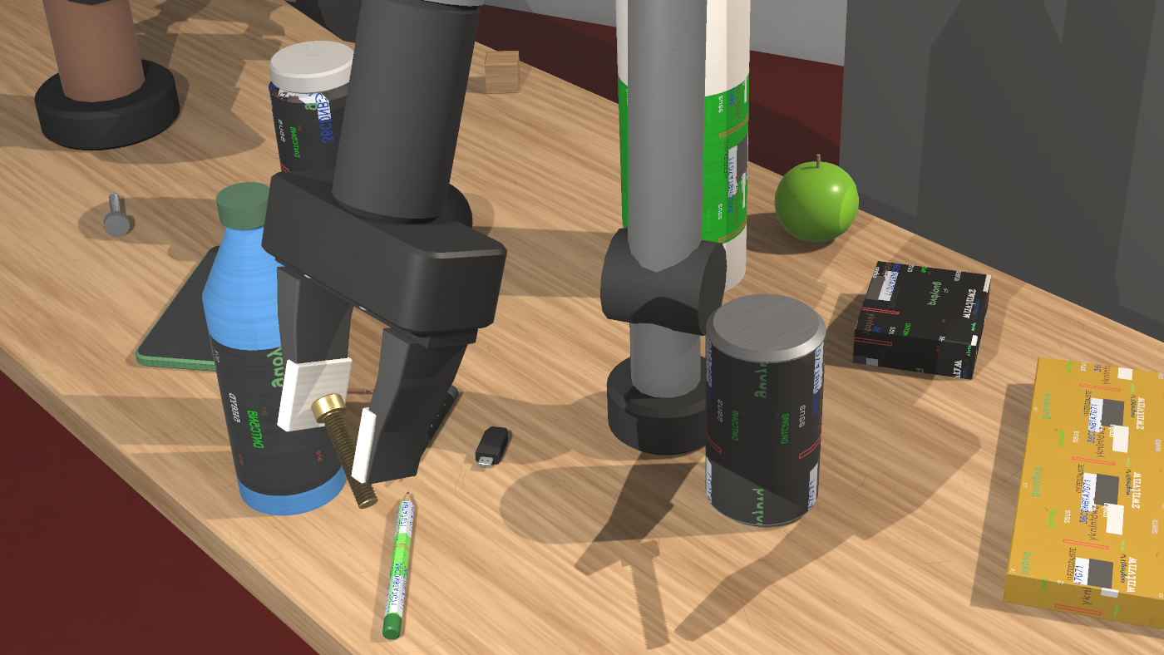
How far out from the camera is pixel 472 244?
58.0 cm

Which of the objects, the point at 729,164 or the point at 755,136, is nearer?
the point at 729,164

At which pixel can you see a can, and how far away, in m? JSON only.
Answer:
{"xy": [763, 408], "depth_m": 0.908}

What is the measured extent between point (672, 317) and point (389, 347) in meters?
0.40

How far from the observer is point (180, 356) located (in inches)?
43.94

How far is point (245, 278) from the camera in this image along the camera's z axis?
0.91 metres

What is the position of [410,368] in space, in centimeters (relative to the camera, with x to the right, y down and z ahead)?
(-6.0, 1.4, 58.4)

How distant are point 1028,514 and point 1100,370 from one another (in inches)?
6.10

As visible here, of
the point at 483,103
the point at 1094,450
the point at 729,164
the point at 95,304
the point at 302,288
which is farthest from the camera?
the point at 483,103

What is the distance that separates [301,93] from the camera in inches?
46.28

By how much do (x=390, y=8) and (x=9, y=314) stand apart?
2.352ft

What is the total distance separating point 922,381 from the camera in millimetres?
1072

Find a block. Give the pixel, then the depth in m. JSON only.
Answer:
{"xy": [502, 71], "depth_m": 1.445}

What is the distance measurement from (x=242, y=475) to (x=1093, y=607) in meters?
0.48

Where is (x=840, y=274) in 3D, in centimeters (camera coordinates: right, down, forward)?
(18.4, -3.8, 118.5)

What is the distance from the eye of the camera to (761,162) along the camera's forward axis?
324.4 cm

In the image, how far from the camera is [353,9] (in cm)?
127.6

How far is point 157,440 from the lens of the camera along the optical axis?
1.05m

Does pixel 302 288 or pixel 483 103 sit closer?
pixel 302 288
